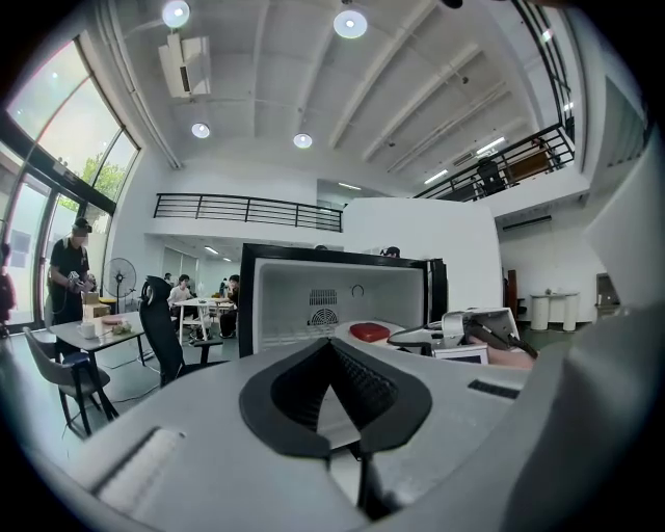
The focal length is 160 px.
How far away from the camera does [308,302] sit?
45.8 centimetres

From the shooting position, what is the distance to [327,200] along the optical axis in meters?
5.16

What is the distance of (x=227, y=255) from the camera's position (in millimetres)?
4506

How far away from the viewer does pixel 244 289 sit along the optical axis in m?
0.21

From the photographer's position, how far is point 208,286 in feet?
14.39

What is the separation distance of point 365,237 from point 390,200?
1.04 metres

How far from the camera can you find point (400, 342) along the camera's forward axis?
0.691 feet

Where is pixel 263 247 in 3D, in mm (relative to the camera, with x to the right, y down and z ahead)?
(-106, -25, 231)

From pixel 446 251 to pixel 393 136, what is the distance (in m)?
4.53

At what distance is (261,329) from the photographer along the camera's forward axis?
0.23m

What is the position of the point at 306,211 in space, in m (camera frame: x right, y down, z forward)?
(-0.764, -1.557, 4.472)

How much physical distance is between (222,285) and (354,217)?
452.0cm

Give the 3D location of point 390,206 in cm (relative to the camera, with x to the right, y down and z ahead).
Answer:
(120.5, -119.5, 302.3)

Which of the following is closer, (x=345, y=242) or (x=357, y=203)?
(x=357, y=203)

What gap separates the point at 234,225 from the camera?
3.69 m

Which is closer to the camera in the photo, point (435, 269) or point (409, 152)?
point (435, 269)

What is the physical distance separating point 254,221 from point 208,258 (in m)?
2.32

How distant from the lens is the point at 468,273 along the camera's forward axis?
5.399ft

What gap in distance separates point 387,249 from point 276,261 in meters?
2.06

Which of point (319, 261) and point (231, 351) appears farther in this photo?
point (231, 351)

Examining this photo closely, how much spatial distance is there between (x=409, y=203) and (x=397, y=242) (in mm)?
764

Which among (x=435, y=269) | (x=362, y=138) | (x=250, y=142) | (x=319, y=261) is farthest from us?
(x=362, y=138)

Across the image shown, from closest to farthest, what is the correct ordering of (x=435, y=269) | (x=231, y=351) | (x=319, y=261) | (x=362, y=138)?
(x=319, y=261)
(x=435, y=269)
(x=231, y=351)
(x=362, y=138)
